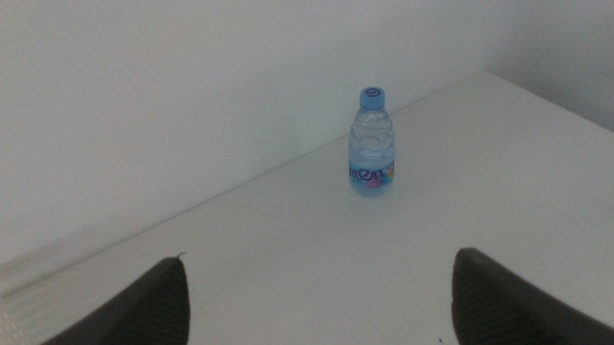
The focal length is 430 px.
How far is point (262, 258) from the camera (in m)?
0.58
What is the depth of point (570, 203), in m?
0.59
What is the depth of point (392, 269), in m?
0.54
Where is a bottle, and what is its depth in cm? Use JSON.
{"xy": [371, 133], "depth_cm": 56.3}
